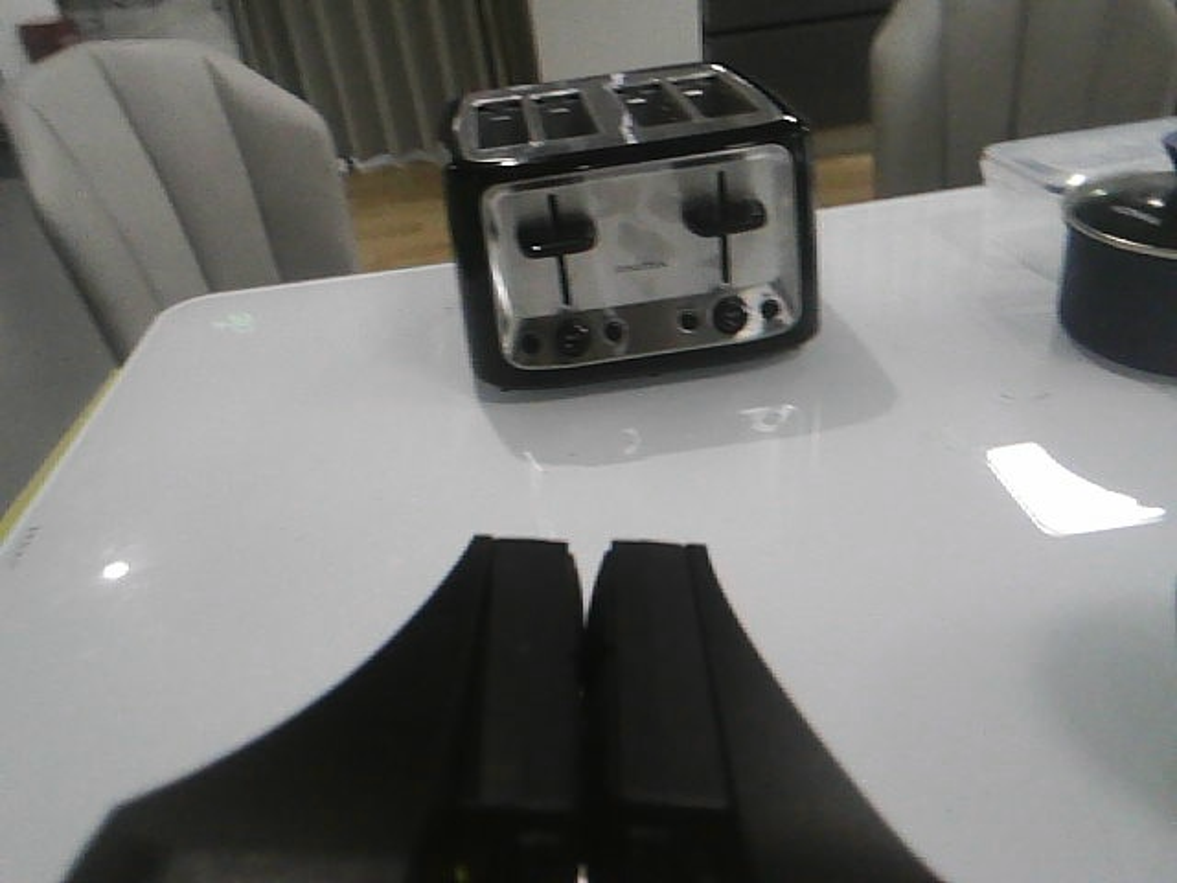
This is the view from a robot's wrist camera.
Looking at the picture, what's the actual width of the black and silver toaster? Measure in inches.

9.7in.

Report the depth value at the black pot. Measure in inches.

23.7in.

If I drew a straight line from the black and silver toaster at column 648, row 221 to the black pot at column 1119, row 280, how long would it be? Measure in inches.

12.3in.

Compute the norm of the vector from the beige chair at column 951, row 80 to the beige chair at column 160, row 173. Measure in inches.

55.0in.

